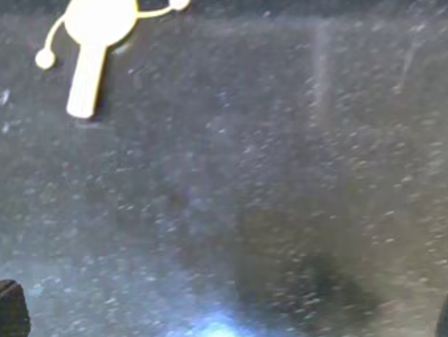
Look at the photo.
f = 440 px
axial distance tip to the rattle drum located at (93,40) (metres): 0.222
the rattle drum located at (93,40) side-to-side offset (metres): 0.099 left
